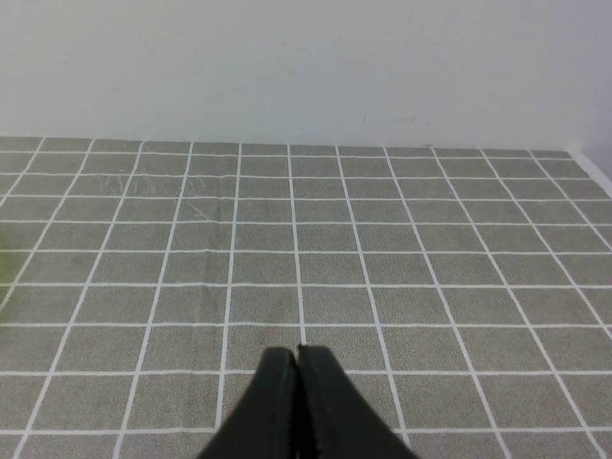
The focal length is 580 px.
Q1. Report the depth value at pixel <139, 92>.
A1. 19.9 in.

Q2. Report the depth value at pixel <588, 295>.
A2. 14.7 in.

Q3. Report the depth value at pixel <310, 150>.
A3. 20.9 in.

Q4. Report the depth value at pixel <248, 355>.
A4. 12.3 in.

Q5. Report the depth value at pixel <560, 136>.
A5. 21.5 in.

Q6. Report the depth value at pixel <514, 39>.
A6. 19.2 in.

